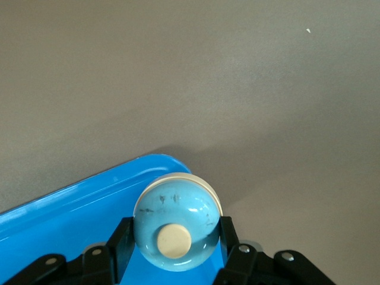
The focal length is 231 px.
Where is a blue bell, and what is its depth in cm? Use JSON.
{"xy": [176, 229], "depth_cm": 12.9}
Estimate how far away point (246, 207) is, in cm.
24.1
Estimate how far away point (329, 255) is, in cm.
25.5
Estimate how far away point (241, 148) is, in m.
0.238
